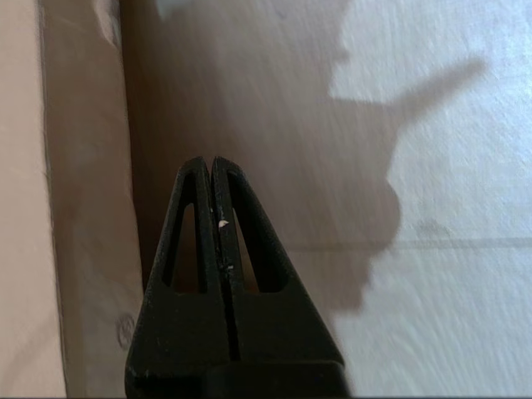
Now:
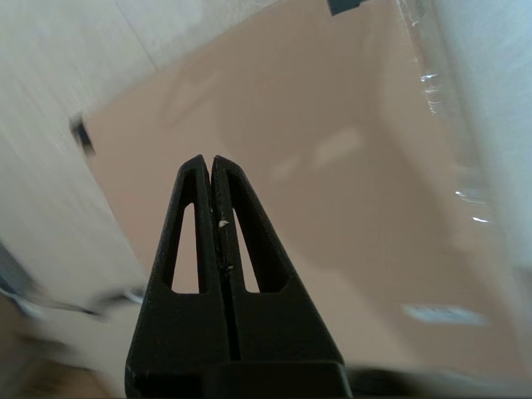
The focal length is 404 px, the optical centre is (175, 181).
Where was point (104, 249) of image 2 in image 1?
out of view
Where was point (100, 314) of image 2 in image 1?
out of view
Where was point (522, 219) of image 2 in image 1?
out of view
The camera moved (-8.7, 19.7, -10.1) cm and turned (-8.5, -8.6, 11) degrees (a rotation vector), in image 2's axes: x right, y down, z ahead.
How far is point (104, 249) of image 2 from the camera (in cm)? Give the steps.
In image 1: out of view, so can't triangulate
Depth by eye ≈ 77.8 cm
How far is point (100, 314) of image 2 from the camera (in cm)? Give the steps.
In image 1: out of view, so can't triangulate
Depth by eye ≈ 90.9 cm
